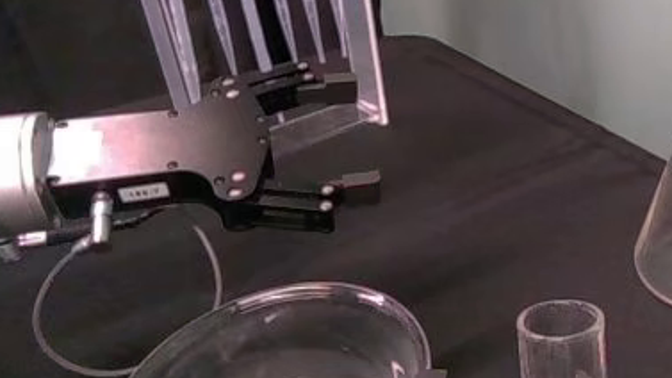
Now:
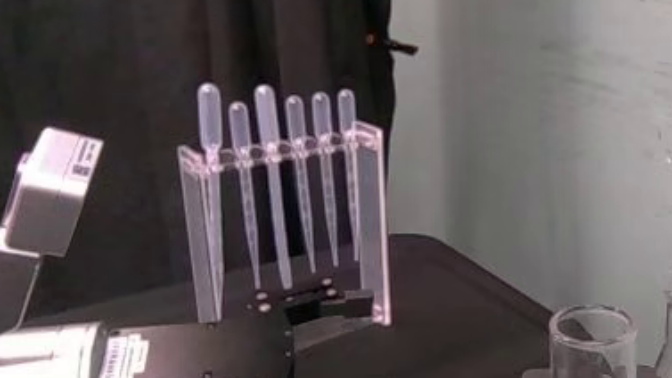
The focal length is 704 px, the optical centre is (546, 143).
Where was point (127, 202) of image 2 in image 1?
[106, 21]
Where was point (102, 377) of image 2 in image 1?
[51, 170]
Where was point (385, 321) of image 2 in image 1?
[382, 121]
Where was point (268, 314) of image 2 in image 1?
[236, 100]
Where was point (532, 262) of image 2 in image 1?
[538, 68]
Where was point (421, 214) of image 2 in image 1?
[419, 24]
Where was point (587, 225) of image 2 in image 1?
[595, 23]
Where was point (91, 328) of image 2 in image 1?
[29, 119]
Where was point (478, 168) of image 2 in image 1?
out of view
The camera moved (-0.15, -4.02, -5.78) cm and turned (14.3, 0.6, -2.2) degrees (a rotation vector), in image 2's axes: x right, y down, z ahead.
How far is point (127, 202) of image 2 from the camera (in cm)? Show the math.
Same point in image 1: (106, 21)
Lens distortion: small
With the camera's turn undone = (106, 21) rotated by (-14.3, -0.6, 2.2) degrees = (104, 181)
Disparity in x = 104 - 127 = -23 px
Pixels from centre = 104 - 546 = -442 px
Depth = (focal length * move right - pixels from centre * move ahead) / disparity = (704 * (-0.15) - (-442) * (-5.78)) / (-23) = (-105.6 - 2554.76) / (-23) = -2660.36 / (-23) = 115.7 cm
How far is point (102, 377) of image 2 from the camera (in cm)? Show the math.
Same point in image 1: (51, 170)
Lens distortion: too large to triangulate
Depth ≈ 36.6 cm
